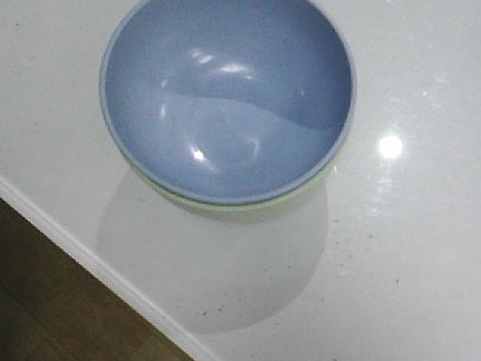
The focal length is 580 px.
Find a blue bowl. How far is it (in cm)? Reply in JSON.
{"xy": [228, 91], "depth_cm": 36.7}
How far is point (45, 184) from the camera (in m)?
0.372
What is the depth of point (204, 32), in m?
0.347
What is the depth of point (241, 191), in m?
0.348
